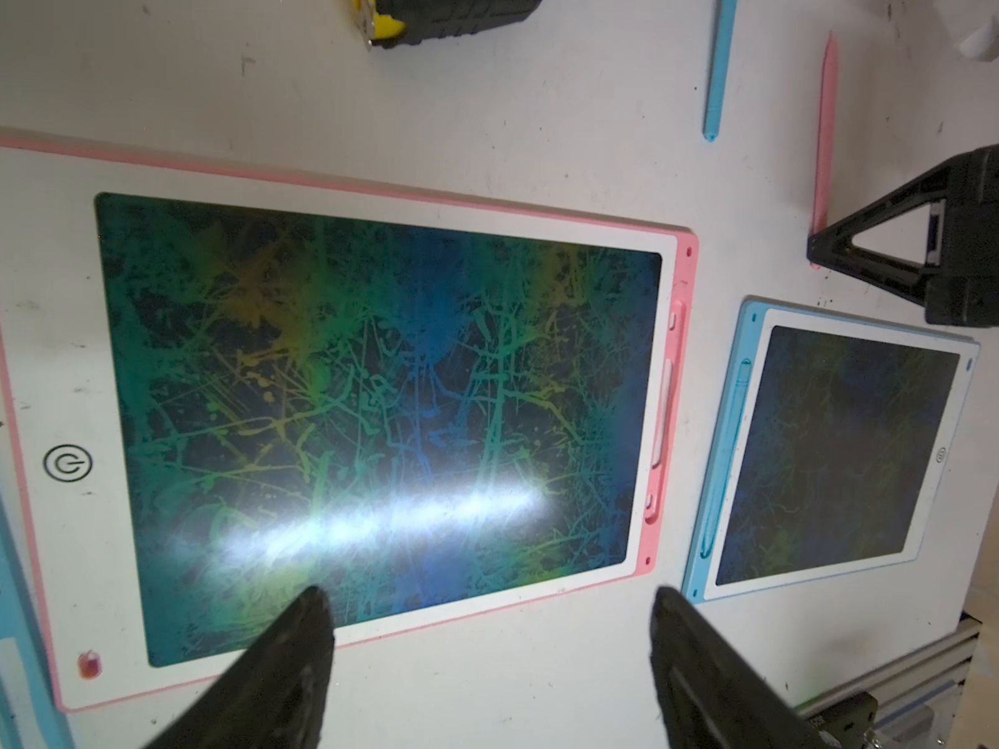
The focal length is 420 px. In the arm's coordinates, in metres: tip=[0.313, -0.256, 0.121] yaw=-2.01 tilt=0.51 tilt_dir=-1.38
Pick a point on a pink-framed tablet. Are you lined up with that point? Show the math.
Pink-framed tablet: pixel (350, 388)
Going straight down, the gripper lands at: (396, 453)
Error right in the image: about -0.017 m
Error up in the image: about 0.029 m
Image right, in the arm's axes = (cos(yaw), sin(yaw)) = (cos(-2.01), sin(-2.01)) = (-0.425, -0.905)
Image up, in the arm's axes = (-sin(yaw), cos(yaw)) = (0.905, -0.425)
Move = error right * image right + error up * image up = -0.017 * (-0.425, -0.905) + 0.029 * (0.905, -0.425) = (0.033, 0.003) m
New position = tip + move = (0.313, -0.256) + (0.033, 0.003) = (0.346, -0.253) m
Distance to move = sqrt(0.033^2 + 0.003^2) = 0.033 m
Lined up (within 0.02 m)? 0.033 >= 0.02, so no
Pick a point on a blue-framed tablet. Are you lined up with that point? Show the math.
Blue-framed tablet: pixel (841, 391)
Going straight down, the gripper lands at: (396, 453)
Error right in the image: about 0.312 m
Error up in the image: about 0.000 m
Image right, in the arm's axes = (cos(yaw), sin(yaw)) = (cos(-2.01), sin(-2.01)) = (-0.425, -0.905)
Image up, in the arm's axes = (-sin(yaw), cos(yaw)) = (0.905, -0.425)
Move = error right * image right + error up * image up = 0.312 * (-0.425, -0.905) + 0.000 * (0.905, -0.425) = (-0.133, -0.282) m
New position = tip + move = (0.313, -0.256) + (-0.133, -0.282) = (0.180, -0.538) m
Distance to move = sqrt((-0.133)^2 + (-0.282)^2) = 0.312 m
Lined up (within 0.02 m)? 0.312 >= 0.02, so no
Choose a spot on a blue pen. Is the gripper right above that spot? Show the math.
Blue pen: pixel (720, 55)
Going straight down, the gripper lands at: (396, 453)
Error right in the image: about 0.169 m
Error up in the image: about 0.177 m
Image right, in the arm's axes = (cos(yaw), sin(yaw)) = (cos(-2.01), sin(-2.01)) = (-0.425, -0.905)
Image up, in the arm's axes = (-sin(yaw), cos(yaw)) = (0.905, -0.425)
Move = error right * image right + error up * image up = 0.169 * (-0.425, -0.905) + 0.177 * (0.905, -0.425) = (0.088, -0.228) m
New position = tip + move = (0.313, -0.256) + (0.088, -0.228) = (0.401, -0.484) m
Distance to move = sqrt(0.088^2 + (-0.228)^2) = 0.244 m
Lined up (within 0.02 m)? 0.244 >= 0.02, so no
